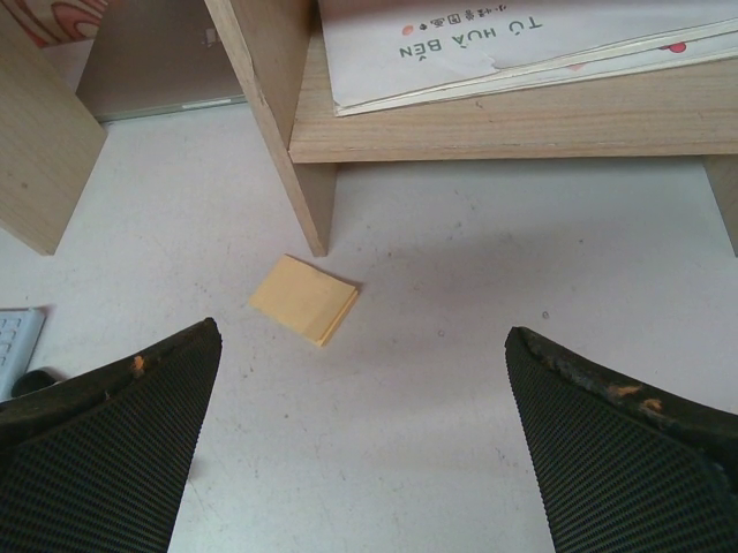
Query: Is the pointing axis of your fingers within 0.03 metres of the white booklet at (398, 52)?
Result: Yes
Query: What distance is the calculator from the camera at, in m?
Result: 0.360 metres
Query: Work out how far left or right the calculator is from the claw. (in m)
Result: Left by 0.275 metres
Query: Along the direction of approach, how far does the white booklet at (398, 52) lie ahead of the tips, in m?
Result: 0.200 metres
